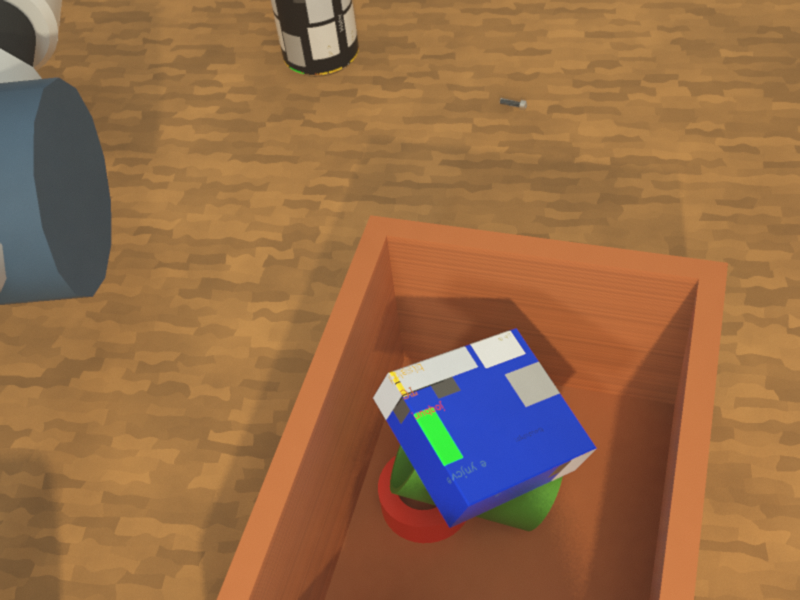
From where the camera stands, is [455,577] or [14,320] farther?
[14,320]

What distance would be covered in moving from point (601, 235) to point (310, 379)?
295 millimetres

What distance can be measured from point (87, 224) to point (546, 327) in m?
0.268

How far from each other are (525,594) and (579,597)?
0.095 ft

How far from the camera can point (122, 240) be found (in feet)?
2.578

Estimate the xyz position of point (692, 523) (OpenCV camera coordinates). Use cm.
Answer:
(12.9, 9.9, 46.6)

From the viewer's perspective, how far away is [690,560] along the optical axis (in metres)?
0.455

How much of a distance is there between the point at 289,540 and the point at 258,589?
0.124ft

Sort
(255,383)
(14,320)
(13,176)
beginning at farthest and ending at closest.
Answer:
(14,320) > (255,383) > (13,176)

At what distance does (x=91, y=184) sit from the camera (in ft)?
1.700

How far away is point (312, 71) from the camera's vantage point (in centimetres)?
88.4

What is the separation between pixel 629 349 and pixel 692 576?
18.9 centimetres

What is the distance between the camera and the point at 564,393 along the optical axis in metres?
0.658

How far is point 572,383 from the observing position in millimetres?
657

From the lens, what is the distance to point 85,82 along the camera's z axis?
0.917 metres

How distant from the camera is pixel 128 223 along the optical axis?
2.615ft

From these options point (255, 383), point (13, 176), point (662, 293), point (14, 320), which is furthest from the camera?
point (14, 320)

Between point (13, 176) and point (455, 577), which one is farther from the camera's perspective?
point (455, 577)

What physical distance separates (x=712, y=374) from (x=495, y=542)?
162 millimetres

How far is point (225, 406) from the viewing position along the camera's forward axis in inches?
26.72

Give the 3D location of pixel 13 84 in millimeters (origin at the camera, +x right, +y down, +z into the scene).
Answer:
(-176, -98, 480)

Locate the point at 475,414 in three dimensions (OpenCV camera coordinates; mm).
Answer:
(37, 56, 517)
